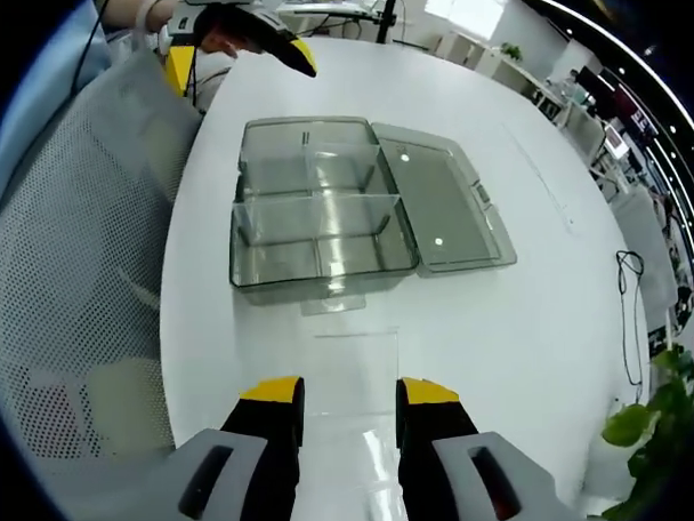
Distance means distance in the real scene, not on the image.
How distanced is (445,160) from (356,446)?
0.28 m

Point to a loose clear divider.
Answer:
(352, 355)

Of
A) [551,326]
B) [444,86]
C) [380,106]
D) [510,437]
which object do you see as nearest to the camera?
[510,437]

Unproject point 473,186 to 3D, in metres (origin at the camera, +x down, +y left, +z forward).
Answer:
(-0.078, -0.131, 0.220)

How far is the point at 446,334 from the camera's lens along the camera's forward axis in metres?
0.18

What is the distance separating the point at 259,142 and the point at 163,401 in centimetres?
24.0

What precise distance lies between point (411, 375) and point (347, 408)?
53 mm

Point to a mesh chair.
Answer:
[87, 279]

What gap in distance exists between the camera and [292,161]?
0.18m

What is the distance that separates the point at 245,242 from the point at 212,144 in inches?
6.10

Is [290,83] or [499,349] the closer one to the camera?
[499,349]

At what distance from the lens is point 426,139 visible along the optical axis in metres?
0.23

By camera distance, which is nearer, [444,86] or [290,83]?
[290,83]

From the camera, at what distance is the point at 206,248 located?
17.5 cm

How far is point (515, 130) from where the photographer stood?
0.40 metres

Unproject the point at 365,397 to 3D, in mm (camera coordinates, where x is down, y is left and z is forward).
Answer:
(95, -13, 149)

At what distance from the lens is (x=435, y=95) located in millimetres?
376

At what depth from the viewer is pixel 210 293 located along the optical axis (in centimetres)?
16.1

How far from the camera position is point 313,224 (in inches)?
6.95
